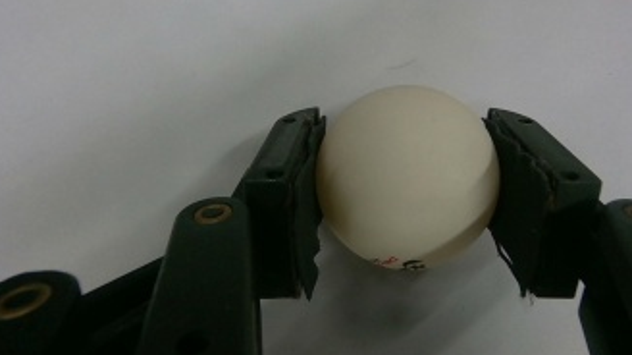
Q1. To grasp the white ball, what opening width is needed? Use millimeters.
A1. 33 millimetres

Q2. What is the distance between the camera and the white ball? Use millimeters.
A2. 67 millimetres

